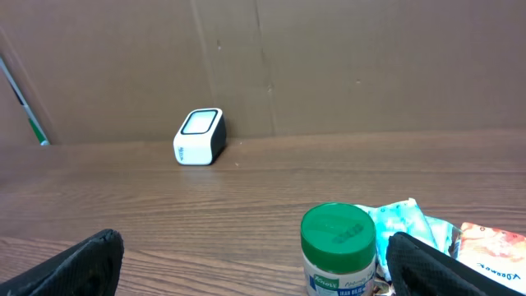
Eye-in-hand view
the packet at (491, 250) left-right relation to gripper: right
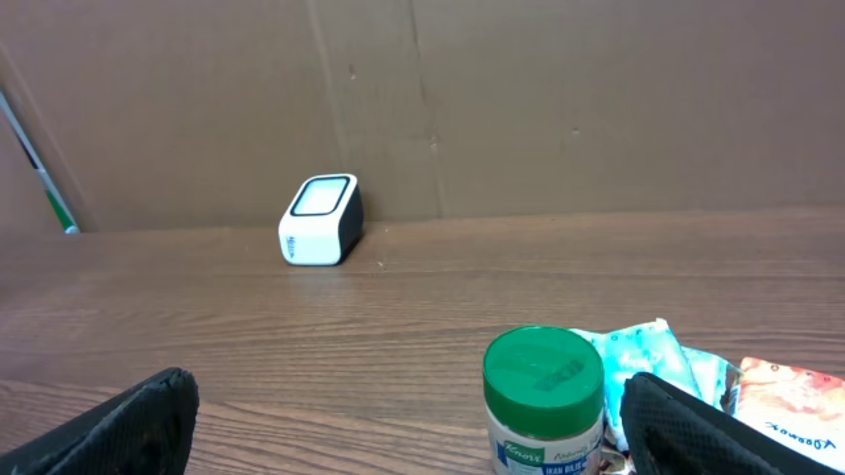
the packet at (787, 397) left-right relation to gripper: right
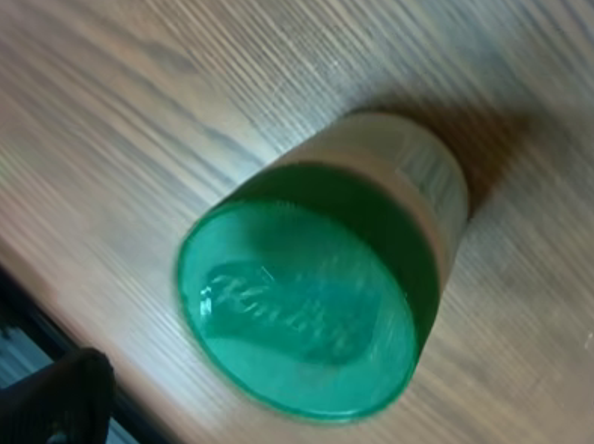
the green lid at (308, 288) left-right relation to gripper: left
